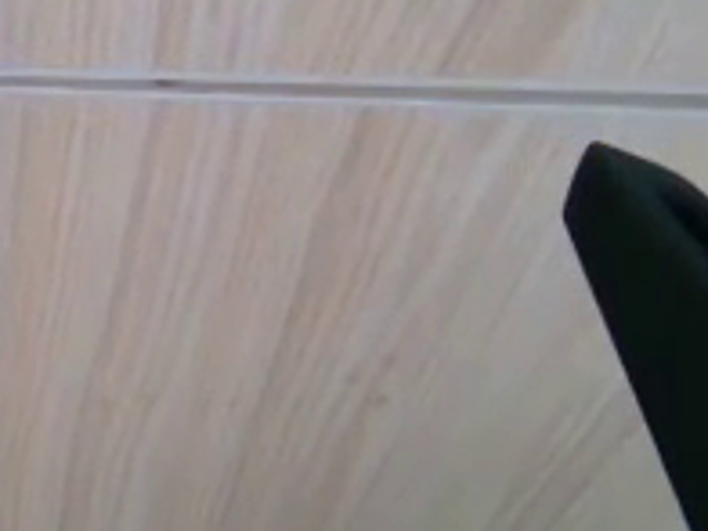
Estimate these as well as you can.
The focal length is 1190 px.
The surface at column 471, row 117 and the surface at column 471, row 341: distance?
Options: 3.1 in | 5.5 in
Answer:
5.5 in
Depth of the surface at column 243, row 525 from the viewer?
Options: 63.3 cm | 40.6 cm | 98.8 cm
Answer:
63.3 cm
